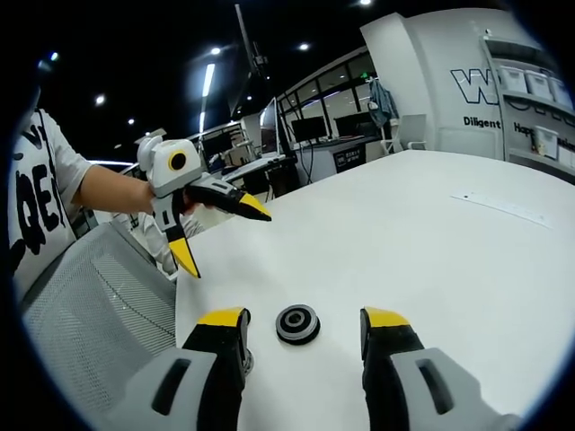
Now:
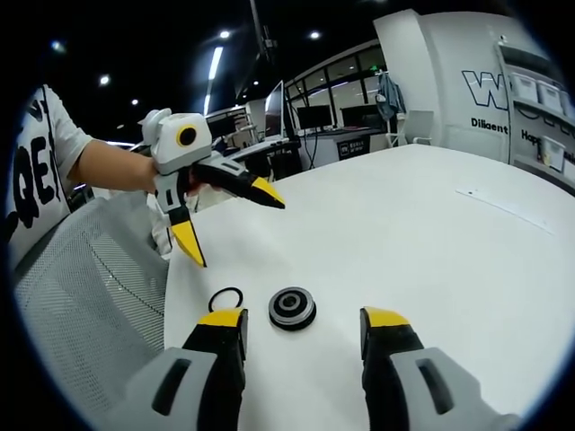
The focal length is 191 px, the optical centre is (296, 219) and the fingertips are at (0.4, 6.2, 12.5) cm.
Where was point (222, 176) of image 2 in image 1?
[213, 195]
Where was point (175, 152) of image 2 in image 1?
[168, 176]
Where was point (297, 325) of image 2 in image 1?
[302, 340]
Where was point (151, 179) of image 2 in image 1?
[148, 201]
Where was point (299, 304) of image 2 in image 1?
[304, 321]
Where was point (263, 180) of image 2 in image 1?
[251, 196]
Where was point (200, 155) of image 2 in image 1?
[191, 177]
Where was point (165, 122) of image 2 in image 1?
[158, 149]
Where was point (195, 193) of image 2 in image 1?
[190, 212]
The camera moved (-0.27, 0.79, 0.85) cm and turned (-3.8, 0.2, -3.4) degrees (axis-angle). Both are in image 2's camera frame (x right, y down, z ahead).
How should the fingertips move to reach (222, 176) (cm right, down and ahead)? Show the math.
Same point in image 1: (213, 195)
Lens distortion: small
Corrected for the turn = (213, 195) rotated by (3.8, -0.2, 3.4) degrees = (213, 177)
Disparity in x = 213 - 222 = -9 px, too small to triangulate
Estimated depth ≈ 22.4 cm
Right of the camera ≈ -9.4 cm
Down from the camera ≈ -5.5 cm
From the fingertips = (right, down, depth) - fingertips = (-9.4, -5.5, 22.4) - (0.4, 6.2, 12.5) = (-9.8, -11.7, 9.9) cm
Between the fingers? no
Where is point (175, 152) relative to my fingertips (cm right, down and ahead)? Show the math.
Same point in image 1: (168, 176)
Lens distortion: too large to triangulate
Estimated depth ≈ 17.8 cm
Right of the camera ≈ -14.0 cm
Down from the camera ≈ -7.9 cm
From the fingertips = (right, down, depth) - fingertips = (-14.0, -7.9, 17.8) - (0.4, 6.2, 12.5) = (-14.4, -14.1, 5.3) cm
Between the fingers? no
